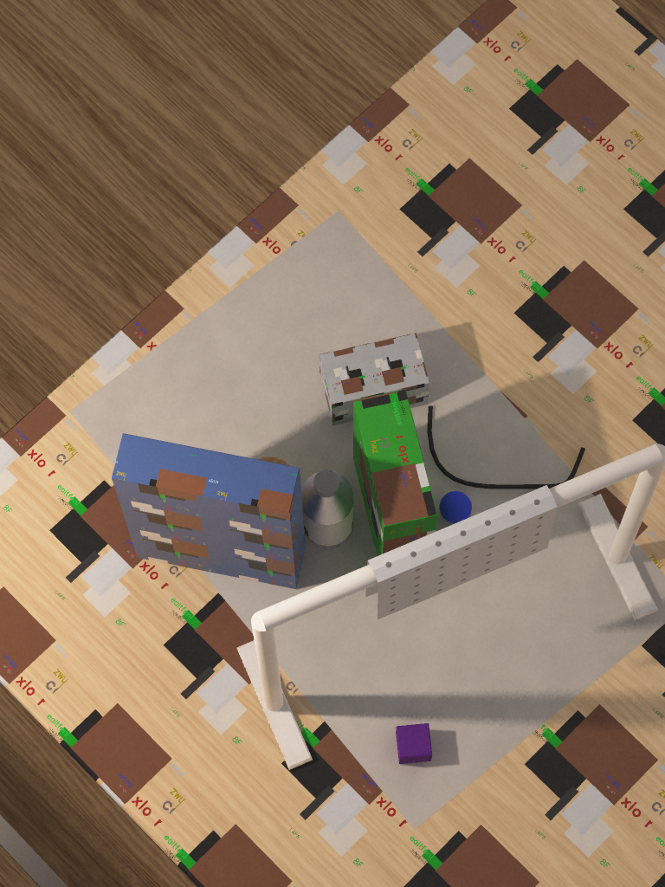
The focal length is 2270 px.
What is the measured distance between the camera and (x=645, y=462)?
93.84 inches

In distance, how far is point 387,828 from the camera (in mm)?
2668

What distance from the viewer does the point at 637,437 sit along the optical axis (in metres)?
2.823

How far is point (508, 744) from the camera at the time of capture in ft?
8.855

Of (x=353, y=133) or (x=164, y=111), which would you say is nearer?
(x=353, y=133)

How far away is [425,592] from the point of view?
8.049 ft

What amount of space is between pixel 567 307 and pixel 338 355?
314 millimetres

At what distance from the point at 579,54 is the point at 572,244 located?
0.900 ft

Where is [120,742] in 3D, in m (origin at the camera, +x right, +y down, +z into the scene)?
(-0.252, 0.356, 2.704)

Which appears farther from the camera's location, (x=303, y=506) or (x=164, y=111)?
(x=164, y=111)

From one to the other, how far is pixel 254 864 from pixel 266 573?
1.126 feet

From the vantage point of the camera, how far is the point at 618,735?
2.701m

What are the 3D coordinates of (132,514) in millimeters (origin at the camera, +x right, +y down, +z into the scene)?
(-229, 81, 2599)

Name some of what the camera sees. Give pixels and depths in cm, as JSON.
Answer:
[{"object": "box", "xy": [211, 510], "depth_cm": 251.9}]

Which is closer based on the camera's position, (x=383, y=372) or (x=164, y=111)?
(x=383, y=372)

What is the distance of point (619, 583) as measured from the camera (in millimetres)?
2750

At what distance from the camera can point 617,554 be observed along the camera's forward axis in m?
2.723

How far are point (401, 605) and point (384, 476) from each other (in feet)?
0.615
